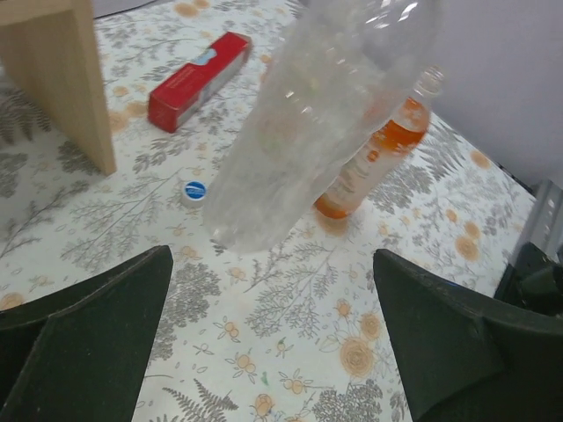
For the cap seen at (194, 191) versus the bottle seen at (388, 147), the item nearer the tool tip is the bottle.
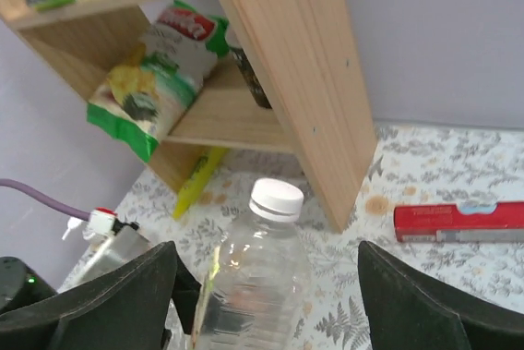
For the white bottle cap seen at (276, 199) versus the red box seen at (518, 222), the item nearer the tool tip is the white bottle cap.
